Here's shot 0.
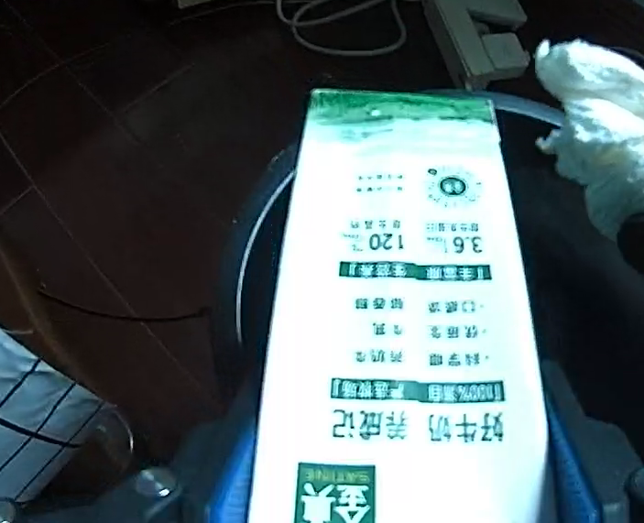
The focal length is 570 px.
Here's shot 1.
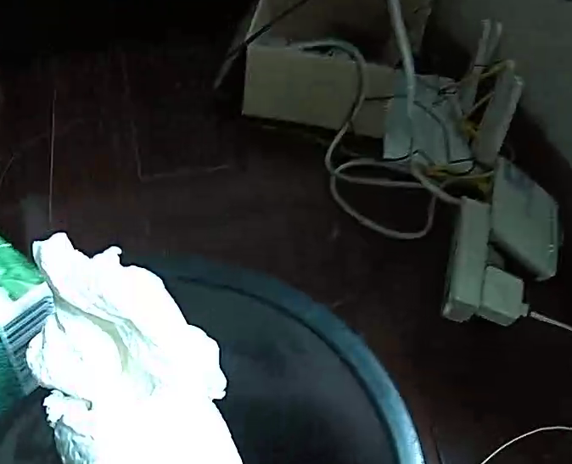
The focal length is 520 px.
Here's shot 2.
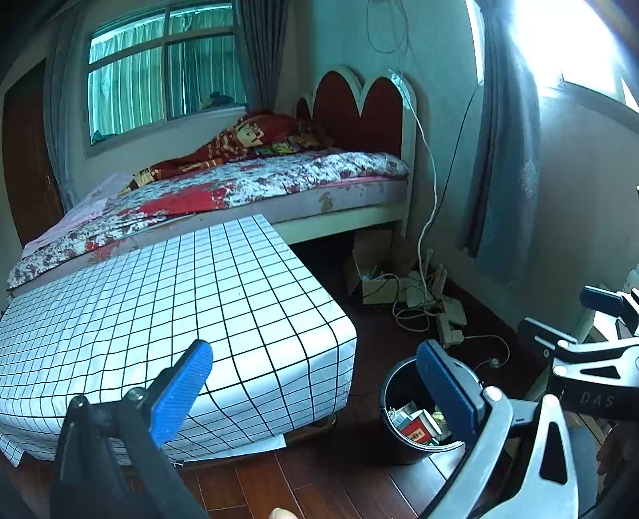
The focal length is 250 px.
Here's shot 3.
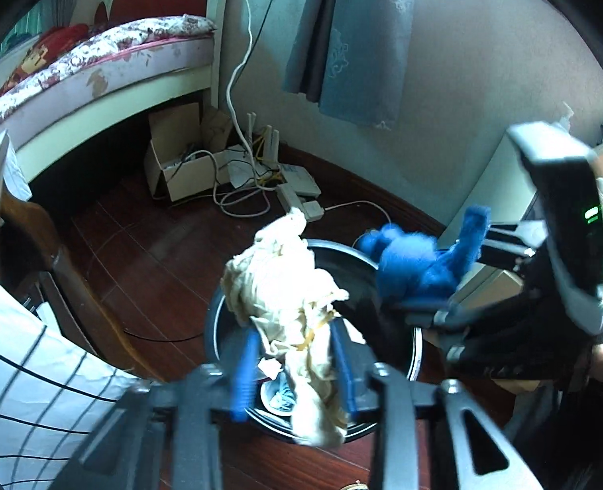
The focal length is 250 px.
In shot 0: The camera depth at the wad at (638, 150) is 13.0 cm.
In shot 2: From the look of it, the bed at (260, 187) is 77.1 cm from the camera.
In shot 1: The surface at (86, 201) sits 61.3 cm from the camera.
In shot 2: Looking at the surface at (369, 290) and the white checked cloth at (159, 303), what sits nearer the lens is the white checked cloth at (159, 303).
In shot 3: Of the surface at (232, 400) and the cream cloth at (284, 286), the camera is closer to the surface at (232, 400).
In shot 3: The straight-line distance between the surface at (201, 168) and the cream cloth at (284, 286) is 64.1 cm.
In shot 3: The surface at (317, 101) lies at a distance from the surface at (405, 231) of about 45.9 cm.
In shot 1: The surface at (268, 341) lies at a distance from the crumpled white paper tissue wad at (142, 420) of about 16.8 cm.
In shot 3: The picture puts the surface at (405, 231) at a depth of 71.3 cm.
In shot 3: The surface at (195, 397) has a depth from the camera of 5.9 cm.
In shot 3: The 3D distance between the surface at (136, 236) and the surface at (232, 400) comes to 65.8 cm.
